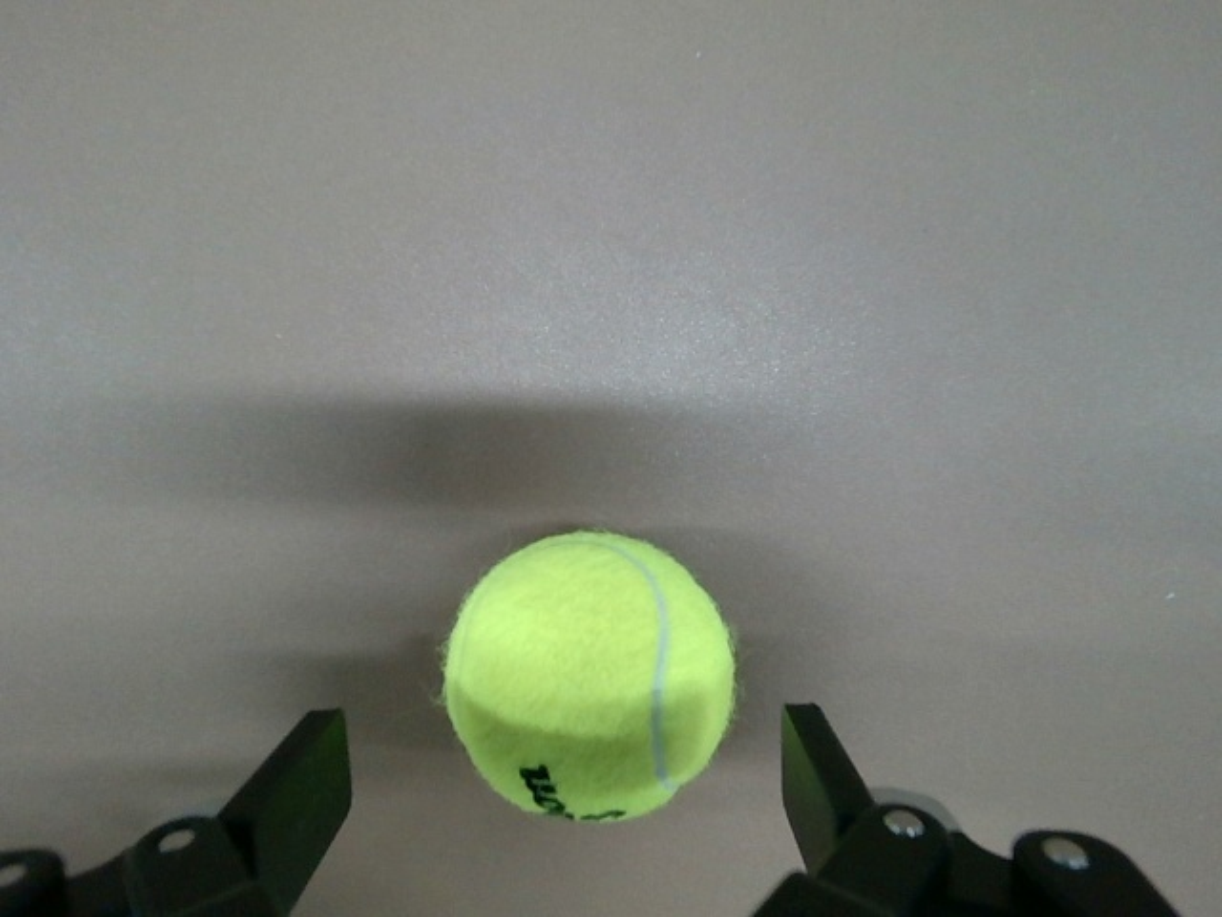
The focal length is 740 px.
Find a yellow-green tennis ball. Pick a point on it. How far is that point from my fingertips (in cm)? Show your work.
Where the fingertips would meet: at (566, 730), depth ~ 16.4 cm
Yellow-green tennis ball: at (587, 650), depth ~ 15.6 cm
Ahead = object depth - fingertip depth = 15.6 - 16.4 = -0.8 cm
Right of the fingertips ~ 0.5 cm
Down from the fingertips ~ -2.0 cm
Total distance = sqrt(ahead**2 + right**2 + down**2) = sqrt((-0.8)**2 + 0.5**2 + (-2.0)**2) = 2.2 cm
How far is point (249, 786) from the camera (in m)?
0.121
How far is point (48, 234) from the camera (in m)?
0.197
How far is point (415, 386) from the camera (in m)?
0.203
